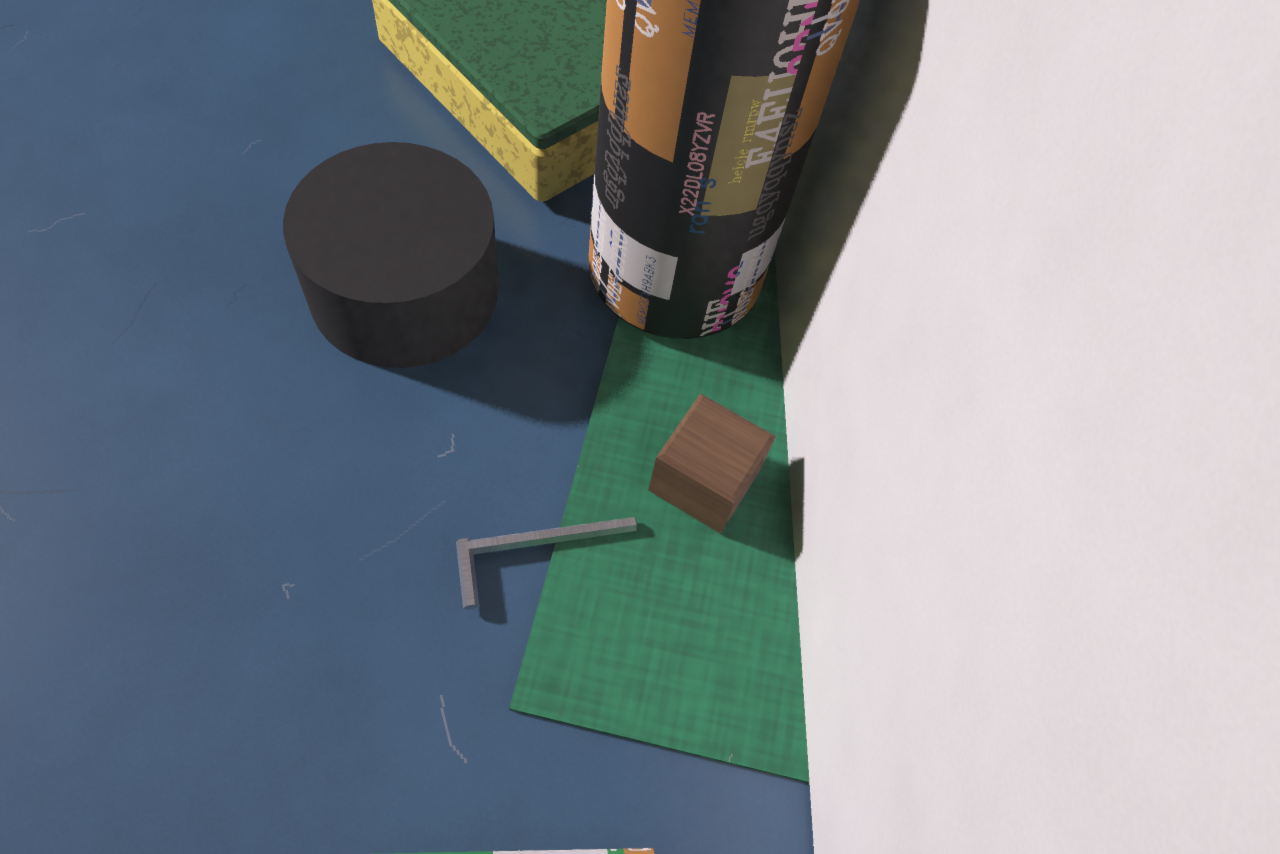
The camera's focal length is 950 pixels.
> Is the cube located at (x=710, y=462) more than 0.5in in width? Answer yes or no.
Yes.
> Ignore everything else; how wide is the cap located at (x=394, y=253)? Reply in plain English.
About 2.0in, judging by the image.
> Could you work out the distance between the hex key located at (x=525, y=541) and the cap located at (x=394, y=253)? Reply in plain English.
I get 3.2in.
